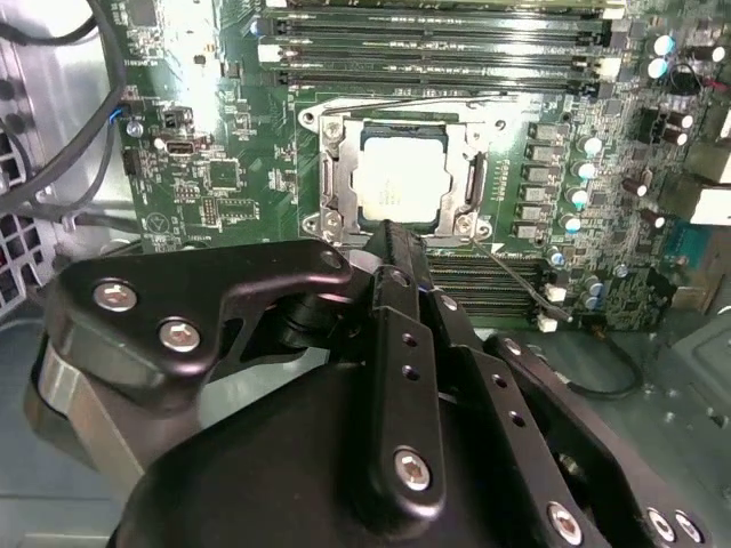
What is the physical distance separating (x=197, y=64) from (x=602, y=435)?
0.730 feet

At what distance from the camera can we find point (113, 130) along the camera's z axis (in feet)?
0.795

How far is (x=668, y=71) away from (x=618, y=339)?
0.492 feet

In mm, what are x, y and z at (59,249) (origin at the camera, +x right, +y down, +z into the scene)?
(-189, -14, 279)

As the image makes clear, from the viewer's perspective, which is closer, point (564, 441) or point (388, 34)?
point (564, 441)

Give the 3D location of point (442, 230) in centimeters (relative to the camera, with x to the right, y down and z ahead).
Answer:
(4.2, -2.2, 24.3)

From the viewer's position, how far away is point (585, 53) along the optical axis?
0.203m

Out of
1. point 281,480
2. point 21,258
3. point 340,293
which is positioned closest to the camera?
point 281,480

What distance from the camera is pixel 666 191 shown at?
234 millimetres

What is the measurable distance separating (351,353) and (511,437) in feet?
0.127

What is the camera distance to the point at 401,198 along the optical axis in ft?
0.770

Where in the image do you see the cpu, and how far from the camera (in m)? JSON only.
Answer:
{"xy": [401, 171], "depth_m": 0.228}

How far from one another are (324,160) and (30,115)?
0.163m

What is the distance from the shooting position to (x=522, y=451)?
7.6 cm

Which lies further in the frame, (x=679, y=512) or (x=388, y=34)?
(x=388, y=34)

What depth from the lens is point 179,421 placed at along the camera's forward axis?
0.225 ft

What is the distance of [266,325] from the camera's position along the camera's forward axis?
10.8 cm

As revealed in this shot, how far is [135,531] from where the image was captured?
0.163 feet
